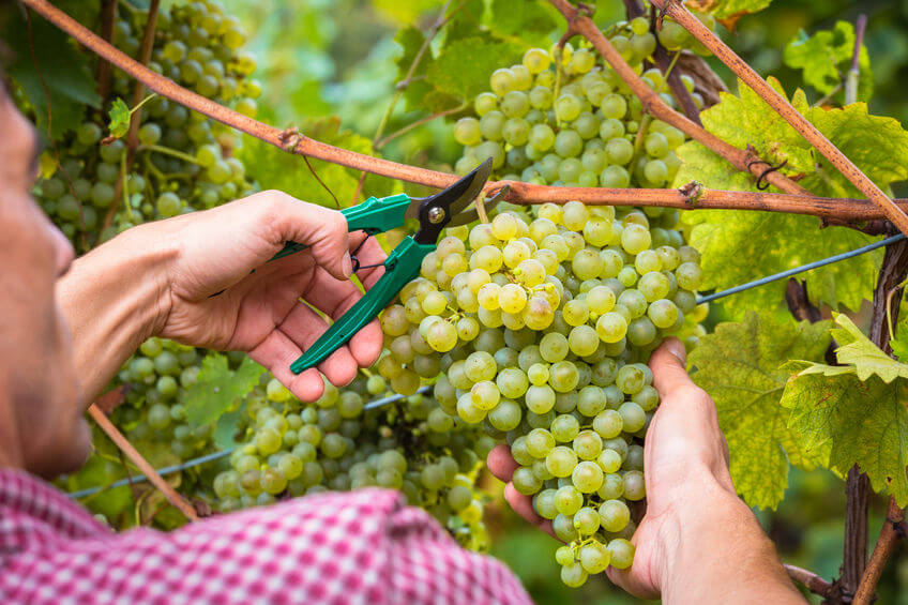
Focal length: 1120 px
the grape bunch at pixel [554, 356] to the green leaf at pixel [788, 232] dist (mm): 213
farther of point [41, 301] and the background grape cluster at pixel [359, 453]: background grape cluster at pixel [359, 453]
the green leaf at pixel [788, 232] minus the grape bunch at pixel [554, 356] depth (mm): 102
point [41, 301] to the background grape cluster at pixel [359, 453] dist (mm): 383
